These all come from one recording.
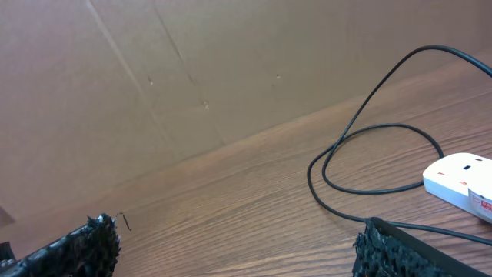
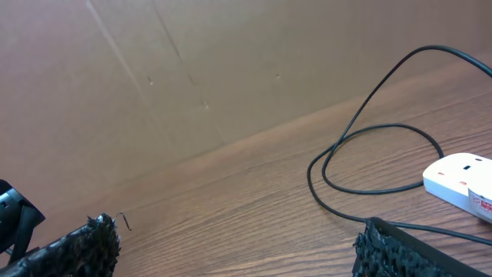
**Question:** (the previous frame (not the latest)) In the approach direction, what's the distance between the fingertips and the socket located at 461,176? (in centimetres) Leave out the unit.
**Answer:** 15.2

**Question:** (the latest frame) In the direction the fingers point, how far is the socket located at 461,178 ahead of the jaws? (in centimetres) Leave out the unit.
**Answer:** 14.9

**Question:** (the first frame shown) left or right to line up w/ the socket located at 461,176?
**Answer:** right

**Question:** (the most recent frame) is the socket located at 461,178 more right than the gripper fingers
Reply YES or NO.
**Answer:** YES

